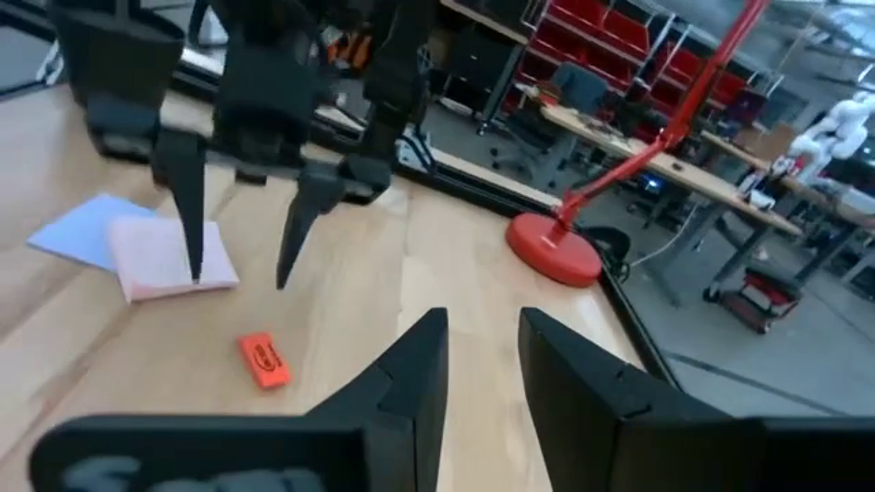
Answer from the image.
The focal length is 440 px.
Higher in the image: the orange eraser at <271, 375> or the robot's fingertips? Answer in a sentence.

In the image, the robot's fingertips appear higher than the orange eraser at <271, 375>.

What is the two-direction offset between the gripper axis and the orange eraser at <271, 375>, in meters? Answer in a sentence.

In the tool frame, pointing the fingers straight at the orange eraser at <271, 375> calls for a shift of 0.125 meters to the left and 0.130 meters down.

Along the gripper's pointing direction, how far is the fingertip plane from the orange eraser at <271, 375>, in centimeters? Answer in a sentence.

Depth-wise, along the approach, the orange eraser at <271, 375> lies in front of the fingers by 15.3 centimeters.

